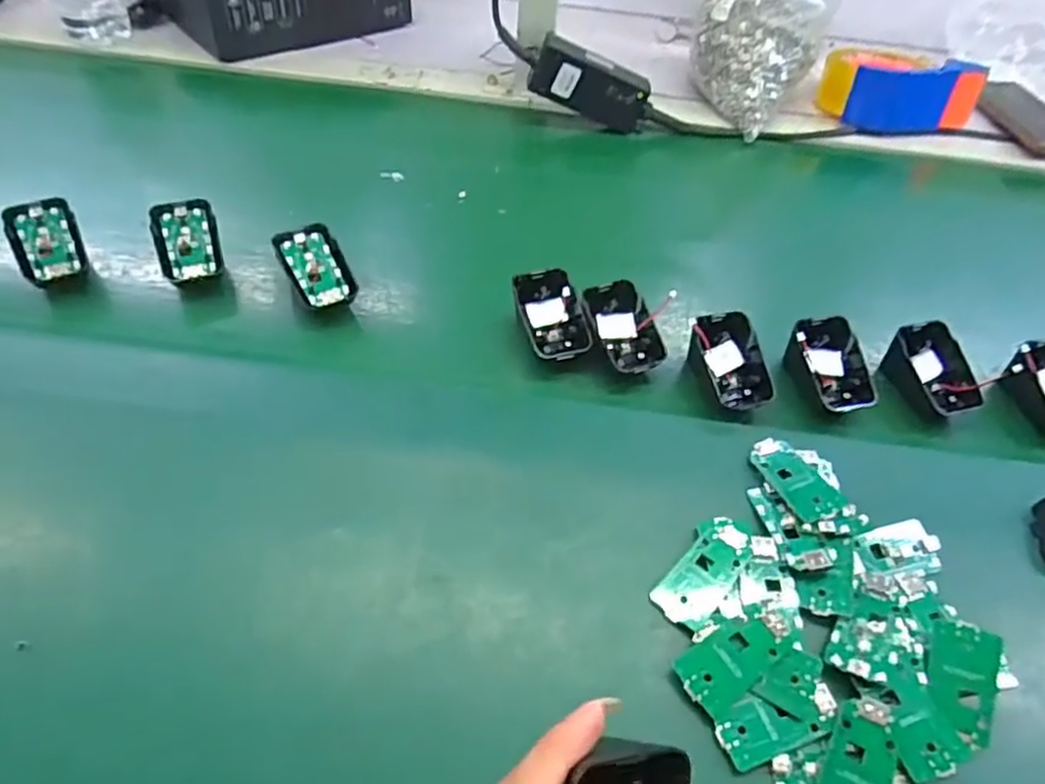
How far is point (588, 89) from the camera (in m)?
0.674
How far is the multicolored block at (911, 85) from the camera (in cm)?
75.2
